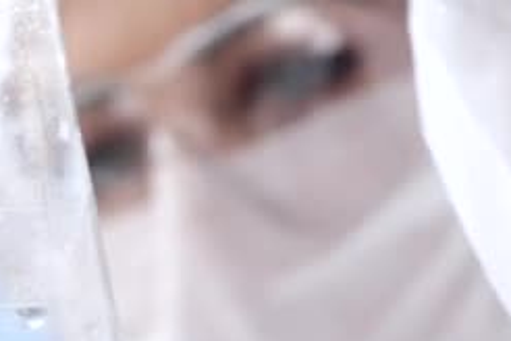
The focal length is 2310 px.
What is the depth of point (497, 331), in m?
0.721
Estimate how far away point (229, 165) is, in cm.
74.4
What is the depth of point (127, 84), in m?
0.745
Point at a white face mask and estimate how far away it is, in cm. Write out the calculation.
Position in the image: (308, 296)
Edges: (117, 292), (503, 312)
Apparent span = √((503 - 117)² + (312 - 292)²) = 387 px
True span ≈ 12.5 cm
Depth = focal length · true span / apparent span = 2310 · 12.5 / 387 = 74.6 cm
